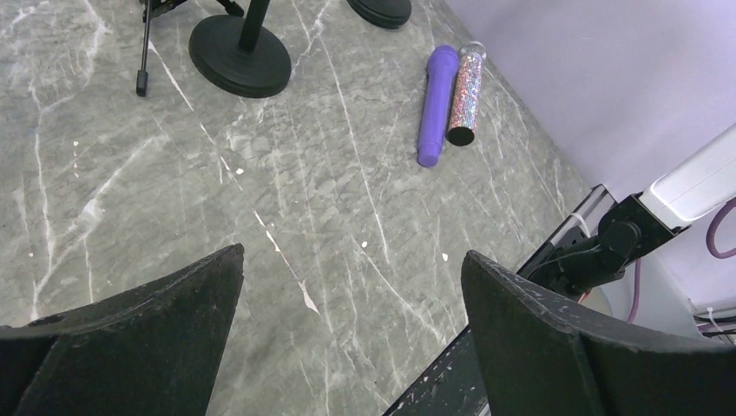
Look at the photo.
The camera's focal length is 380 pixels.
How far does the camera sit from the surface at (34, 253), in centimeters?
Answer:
25.3 cm
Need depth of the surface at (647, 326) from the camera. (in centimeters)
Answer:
57.6 cm
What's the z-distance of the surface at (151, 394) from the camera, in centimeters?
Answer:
8.6 cm
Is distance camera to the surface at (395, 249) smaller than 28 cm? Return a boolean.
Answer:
False
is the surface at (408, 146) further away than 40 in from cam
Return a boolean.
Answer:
False
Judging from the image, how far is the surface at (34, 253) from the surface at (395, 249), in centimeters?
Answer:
30.0 cm
